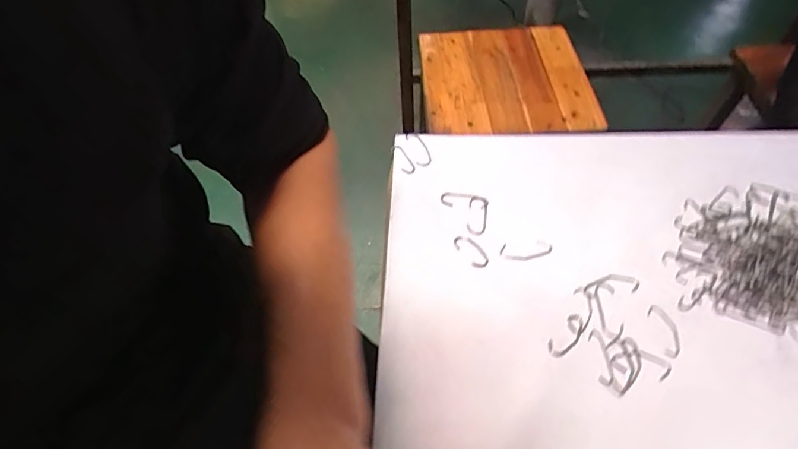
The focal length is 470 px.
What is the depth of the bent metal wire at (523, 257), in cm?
39.2
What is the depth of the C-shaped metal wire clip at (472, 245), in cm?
39.2
